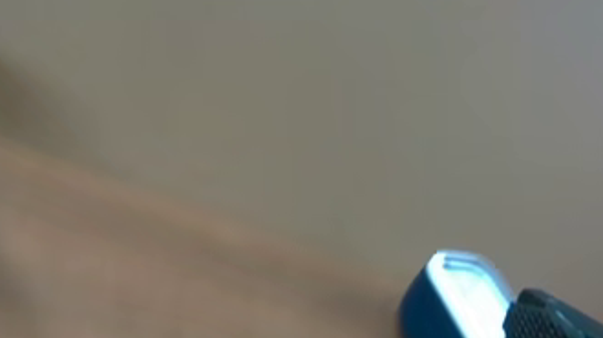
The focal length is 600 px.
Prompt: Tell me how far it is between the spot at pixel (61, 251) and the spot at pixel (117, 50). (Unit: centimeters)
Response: 21.2 centimeters

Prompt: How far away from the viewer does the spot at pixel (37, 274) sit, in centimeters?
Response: 42.9 centimeters

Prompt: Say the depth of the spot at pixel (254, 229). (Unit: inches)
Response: 26.3 inches

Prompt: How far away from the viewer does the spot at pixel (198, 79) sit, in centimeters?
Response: 59.4 centimeters

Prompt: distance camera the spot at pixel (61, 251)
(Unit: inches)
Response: 18.5 inches

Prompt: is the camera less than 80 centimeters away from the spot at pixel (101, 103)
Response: yep

